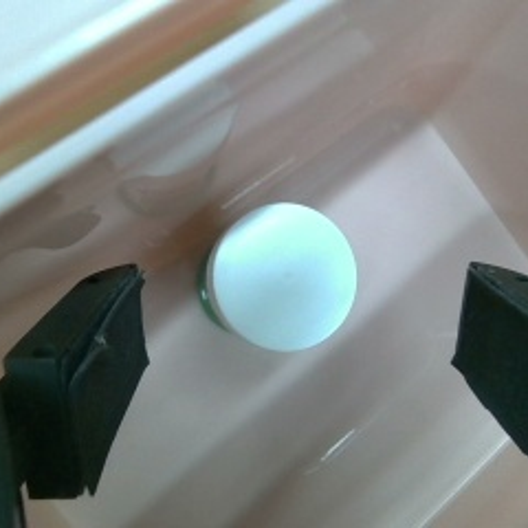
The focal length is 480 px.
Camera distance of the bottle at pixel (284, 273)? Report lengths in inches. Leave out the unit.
5.0
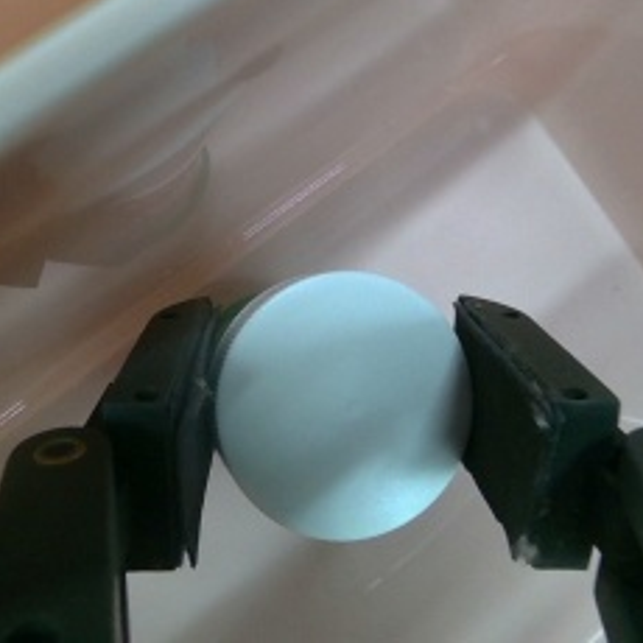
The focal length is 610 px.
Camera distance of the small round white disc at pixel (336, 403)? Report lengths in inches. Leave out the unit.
3.0
